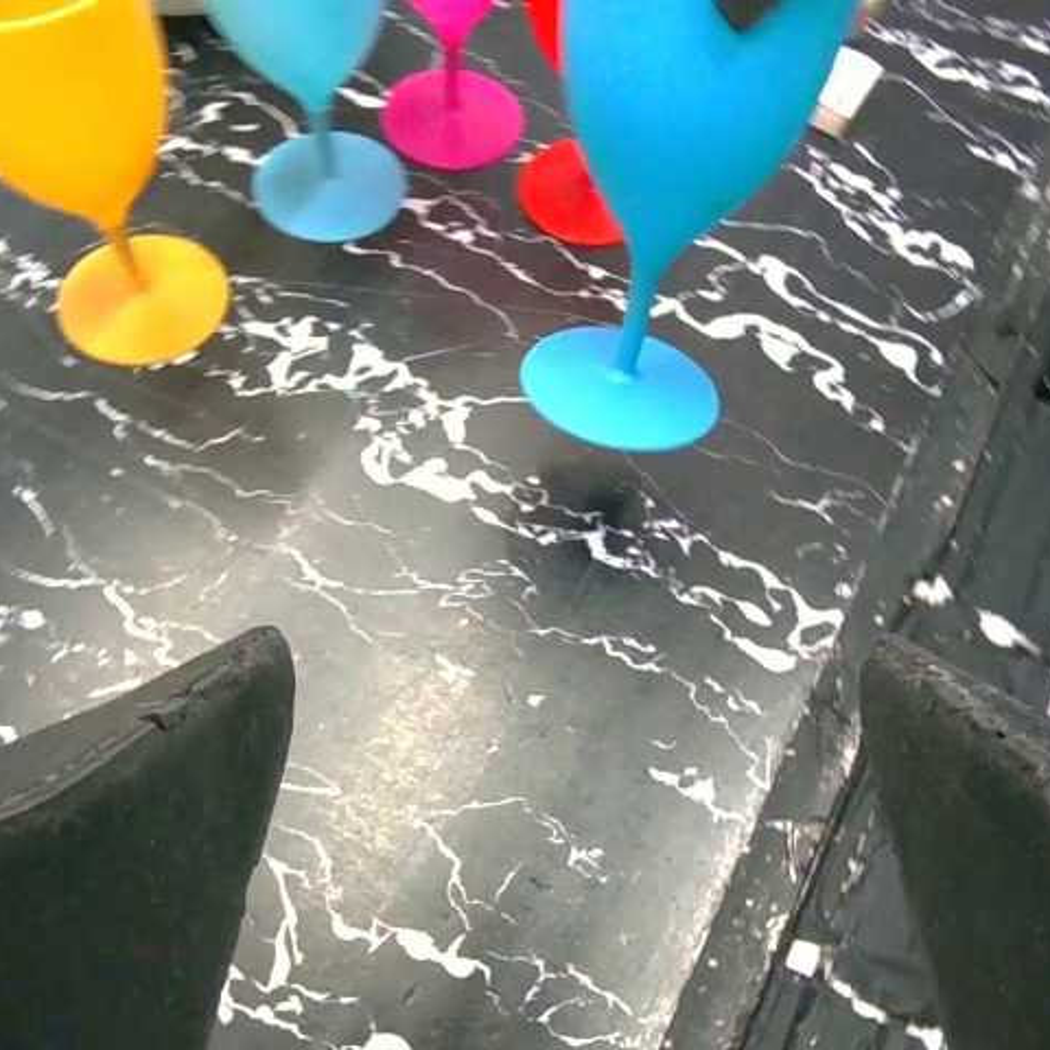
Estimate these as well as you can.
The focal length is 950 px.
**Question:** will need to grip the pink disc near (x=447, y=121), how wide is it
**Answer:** The pink disc near (x=447, y=121) is approximately 7.2 cm in width.

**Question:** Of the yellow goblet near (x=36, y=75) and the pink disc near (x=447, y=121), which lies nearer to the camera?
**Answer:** Between the yellow goblet near (x=36, y=75) and the pink disc near (x=447, y=121), the lens is nearest to the yellow goblet.

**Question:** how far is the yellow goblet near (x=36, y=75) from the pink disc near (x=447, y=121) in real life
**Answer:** The vector from the pink disc near (x=447, y=121) to the yellow goblet near (x=36, y=75) has a length of 24.6 cm.

